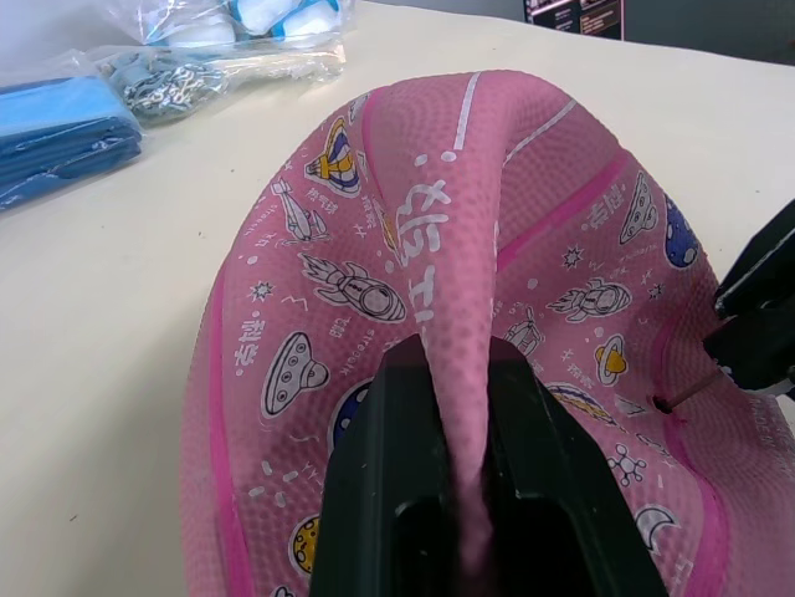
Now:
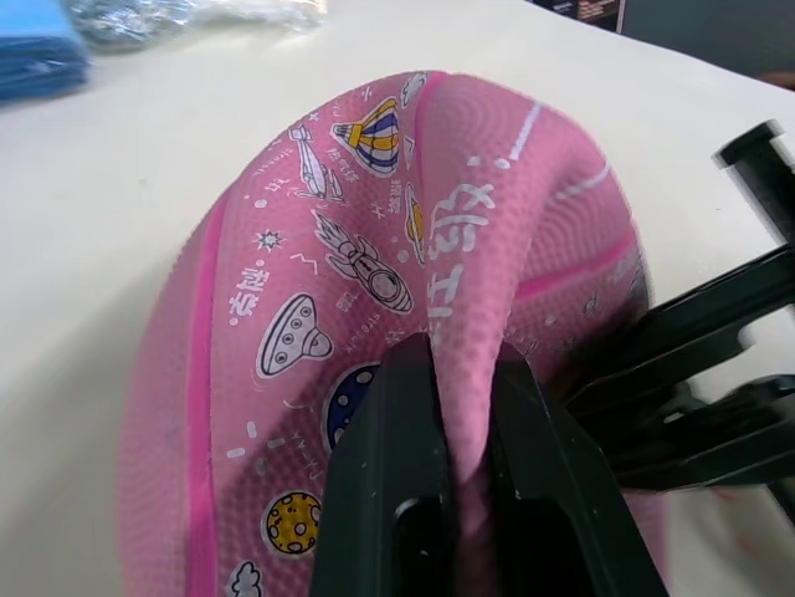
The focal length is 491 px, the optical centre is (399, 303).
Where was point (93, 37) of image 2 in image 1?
[142, 114]
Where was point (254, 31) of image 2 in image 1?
[282, 87]
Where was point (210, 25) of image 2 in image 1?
[243, 87]
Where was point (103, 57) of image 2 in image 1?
[153, 129]
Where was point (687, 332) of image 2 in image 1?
moved
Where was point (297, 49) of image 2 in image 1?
[321, 98]
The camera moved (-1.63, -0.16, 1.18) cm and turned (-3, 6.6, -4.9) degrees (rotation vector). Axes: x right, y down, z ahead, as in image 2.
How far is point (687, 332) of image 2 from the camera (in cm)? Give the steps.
Match in image 1: it moved, so can't triangulate
Depth: about 11.9 cm
